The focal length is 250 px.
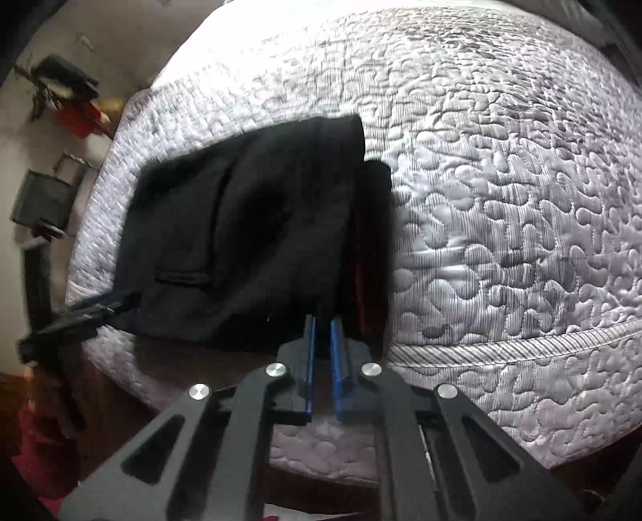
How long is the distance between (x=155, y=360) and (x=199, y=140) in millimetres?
300

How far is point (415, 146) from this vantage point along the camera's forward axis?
0.600 feet

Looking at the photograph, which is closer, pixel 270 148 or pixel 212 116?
pixel 270 148

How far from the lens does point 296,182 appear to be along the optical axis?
0.149 m

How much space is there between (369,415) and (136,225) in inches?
11.22

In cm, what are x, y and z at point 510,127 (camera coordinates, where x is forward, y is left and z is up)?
(15.3, -17.6, 12.8)

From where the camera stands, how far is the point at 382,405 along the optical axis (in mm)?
62

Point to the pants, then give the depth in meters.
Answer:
(248,240), 0.160 meters

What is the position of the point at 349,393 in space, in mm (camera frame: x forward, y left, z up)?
(71, -9, -42)

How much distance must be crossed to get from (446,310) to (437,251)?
0.142 feet

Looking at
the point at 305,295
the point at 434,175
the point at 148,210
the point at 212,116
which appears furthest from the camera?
the point at 212,116

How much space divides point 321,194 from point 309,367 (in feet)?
0.338

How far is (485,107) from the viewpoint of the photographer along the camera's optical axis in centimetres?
16.4

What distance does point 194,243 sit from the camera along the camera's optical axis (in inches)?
6.93

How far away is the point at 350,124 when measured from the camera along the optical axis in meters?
0.143

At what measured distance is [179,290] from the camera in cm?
17.7

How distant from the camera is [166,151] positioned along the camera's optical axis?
316 mm

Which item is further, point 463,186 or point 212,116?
point 212,116
